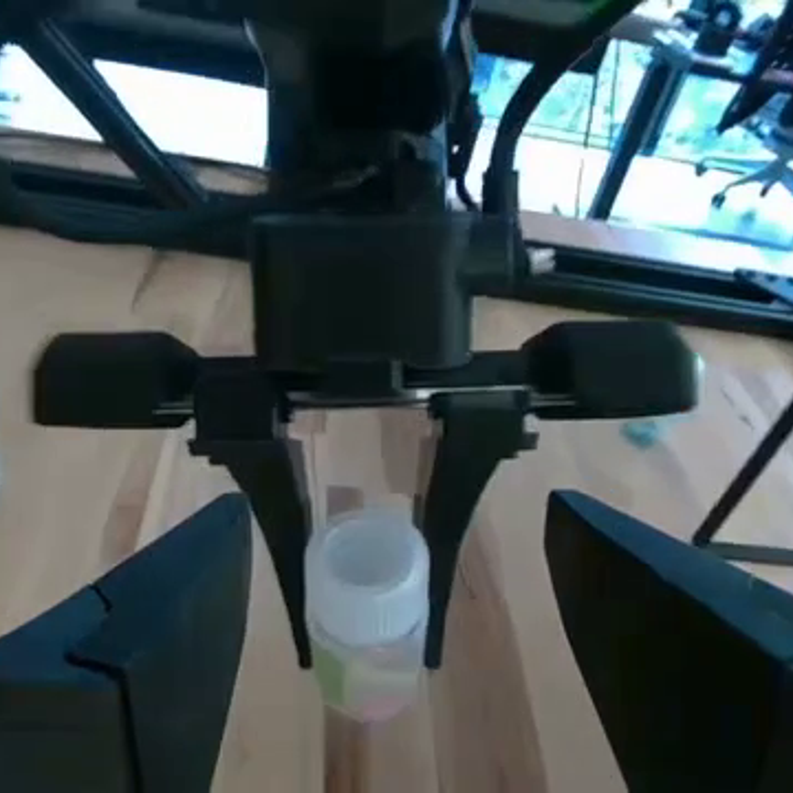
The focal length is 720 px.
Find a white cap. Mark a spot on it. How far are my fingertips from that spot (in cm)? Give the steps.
Where the fingertips would meet: pixel (413, 520), depth ≈ 10.9 cm
White cap: pixel (364, 560), depth ≈ 18.9 cm
Forward = object depth - fingertip depth = 18.9 - 10.9 = 8.0 cm
Right of the fingertips ≈ -0.5 cm
Down from the fingertips ≈ 2.4 cm
Total distance = √(forward² + right² + down²) = √(8.0² + (-0.5)² + 2.4²) = 8.4 cm
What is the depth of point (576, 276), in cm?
58.6
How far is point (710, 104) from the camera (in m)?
3.17
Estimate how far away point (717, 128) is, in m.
3.22
